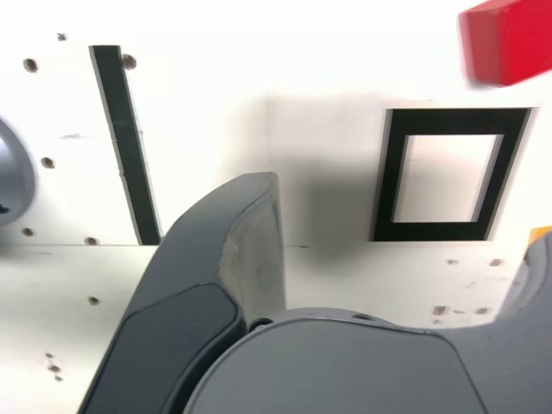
The longest side of the narrow black strip at (109, 77) is approximately 14.8 cm.
The width across the narrow black strip at (109, 77) works out to 1.8 cm.
